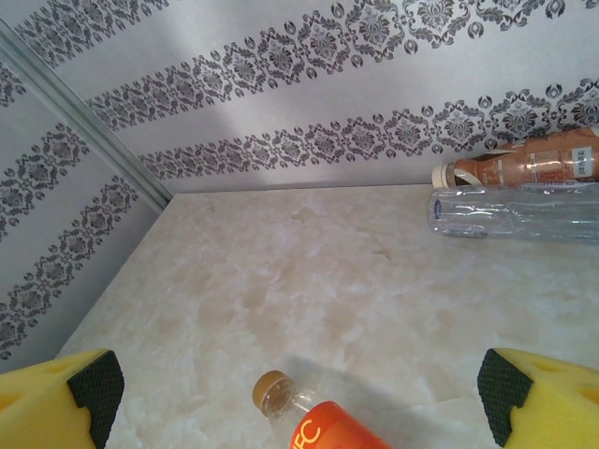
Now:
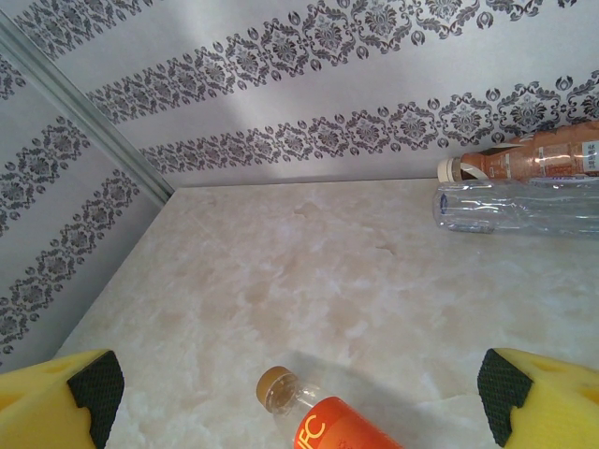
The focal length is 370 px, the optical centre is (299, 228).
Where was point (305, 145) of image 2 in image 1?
[302, 151]
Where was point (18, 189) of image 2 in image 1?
[17, 195]
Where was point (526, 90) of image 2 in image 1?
[517, 97]
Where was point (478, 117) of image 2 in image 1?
[471, 124]
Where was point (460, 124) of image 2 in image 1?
[453, 131]
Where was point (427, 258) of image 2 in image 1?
[421, 263]
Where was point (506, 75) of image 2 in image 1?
[498, 83]
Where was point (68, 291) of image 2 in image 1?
[67, 296]
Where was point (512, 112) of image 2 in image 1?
[504, 119]
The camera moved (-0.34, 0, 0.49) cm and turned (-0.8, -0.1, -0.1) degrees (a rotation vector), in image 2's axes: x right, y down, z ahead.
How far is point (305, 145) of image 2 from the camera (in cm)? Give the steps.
Same point in image 1: (302, 151)
Lens distortion: small
Corrected for the turn = (302, 151) rotated by (0.8, 0.1, 0.1) degrees = (303, 146)
Disparity in x = 303 - 305 = -2 px, too small to triangulate
Depth by eye ≈ 54.3 cm
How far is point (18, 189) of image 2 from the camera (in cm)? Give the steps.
Same point in image 1: (17, 195)
Lens distortion: small
Corrected for the turn = (17, 195) rotated by (0.8, 0.1, 0.1) degrees = (18, 189)
Disparity in x = 18 - 18 = 0 px, too small to triangulate
Depth by eye ≈ 61.0 cm
